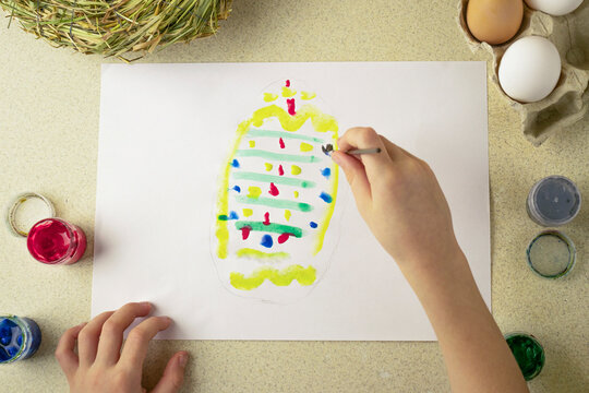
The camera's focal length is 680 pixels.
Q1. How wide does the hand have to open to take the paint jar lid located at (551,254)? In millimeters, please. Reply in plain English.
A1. The estimated width of the paint jar lid located at (551,254) is 38 millimeters.

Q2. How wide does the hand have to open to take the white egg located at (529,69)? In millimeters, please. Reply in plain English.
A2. The estimated width of the white egg located at (529,69) is 45 millimeters.

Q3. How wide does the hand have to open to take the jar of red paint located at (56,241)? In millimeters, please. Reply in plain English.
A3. The estimated width of the jar of red paint located at (56,241) is 35 millimeters.

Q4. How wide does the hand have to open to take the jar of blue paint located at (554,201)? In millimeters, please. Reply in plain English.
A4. The estimated width of the jar of blue paint located at (554,201) is 37 millimeters.

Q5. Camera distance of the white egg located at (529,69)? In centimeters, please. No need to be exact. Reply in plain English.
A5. The camera sees the white egg located at (529,69) at a depth of 45 centimeters.

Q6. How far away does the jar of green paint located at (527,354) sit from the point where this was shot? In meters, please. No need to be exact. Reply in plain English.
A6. Seen from the camera, the jar of green paint located at (527,354) lies at a depth of 0.50 meters.

